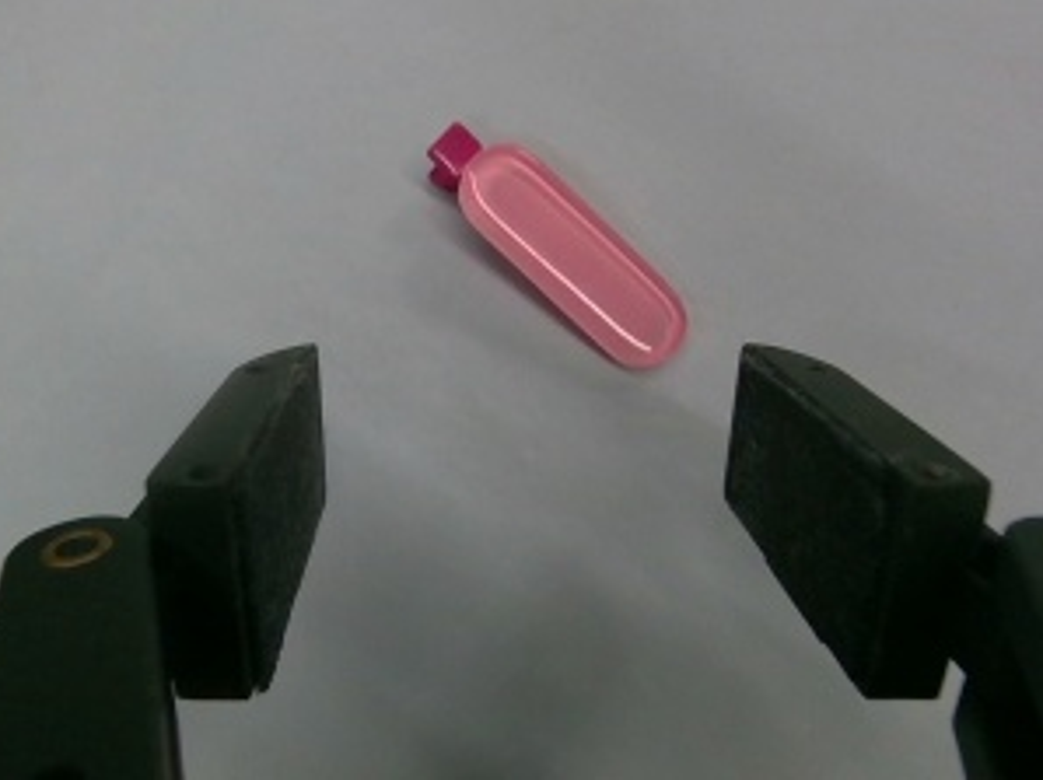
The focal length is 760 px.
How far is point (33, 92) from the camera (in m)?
0.14
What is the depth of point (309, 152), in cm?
13.9
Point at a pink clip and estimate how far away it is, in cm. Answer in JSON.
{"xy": [572, 257], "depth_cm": 12.9}
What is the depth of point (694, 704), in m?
0.12
